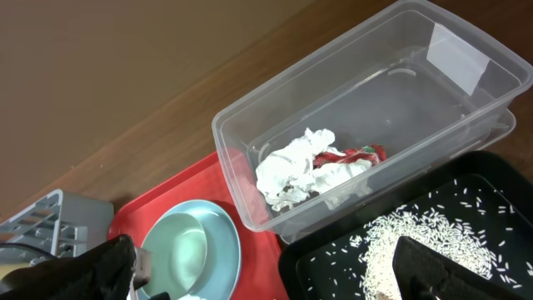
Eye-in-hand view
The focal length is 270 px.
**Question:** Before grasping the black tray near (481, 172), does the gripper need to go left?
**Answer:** No

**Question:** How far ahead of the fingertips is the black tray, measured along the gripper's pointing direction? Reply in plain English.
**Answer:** 19.8 cm in the pointing direction.

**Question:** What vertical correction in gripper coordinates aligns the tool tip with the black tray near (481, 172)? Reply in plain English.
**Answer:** Move the gripper 8.0 cm down.

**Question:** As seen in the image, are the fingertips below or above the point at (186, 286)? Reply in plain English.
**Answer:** In the image, the fingertips are above the point at (186, 286).

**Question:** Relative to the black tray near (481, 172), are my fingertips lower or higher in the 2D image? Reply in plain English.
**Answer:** The fingertips are lower in the 2D image.

